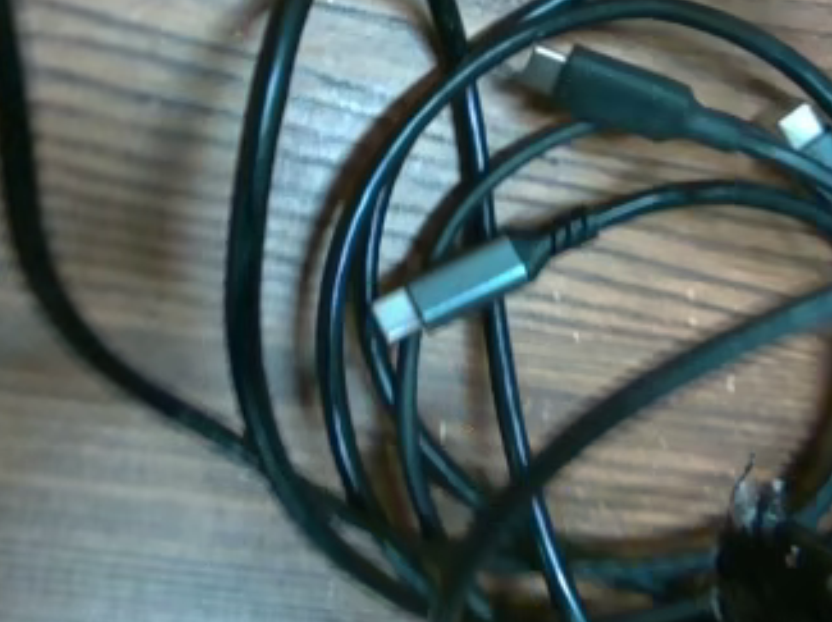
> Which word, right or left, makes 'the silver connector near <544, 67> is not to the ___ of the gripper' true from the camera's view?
Left
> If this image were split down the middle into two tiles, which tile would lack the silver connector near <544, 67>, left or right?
Left
